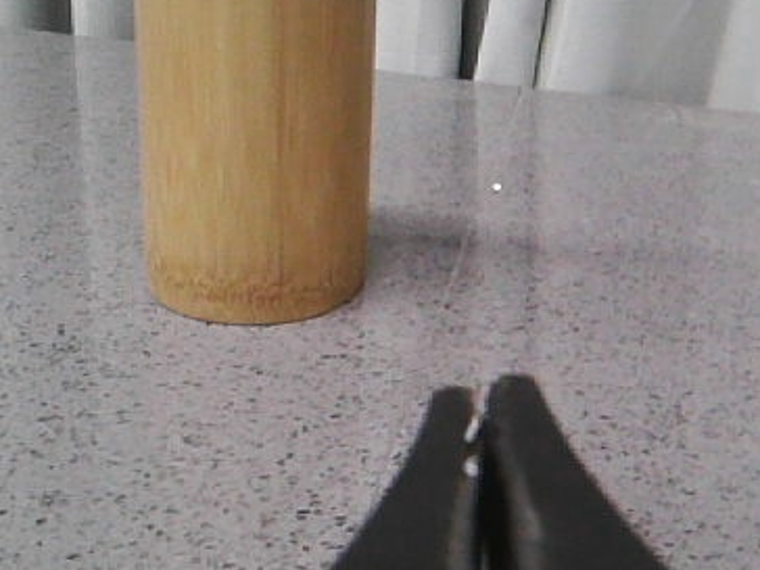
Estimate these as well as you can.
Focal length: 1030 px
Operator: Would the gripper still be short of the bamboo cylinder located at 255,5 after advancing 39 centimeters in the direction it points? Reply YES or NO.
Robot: NO
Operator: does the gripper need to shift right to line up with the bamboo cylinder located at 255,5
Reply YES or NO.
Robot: NO
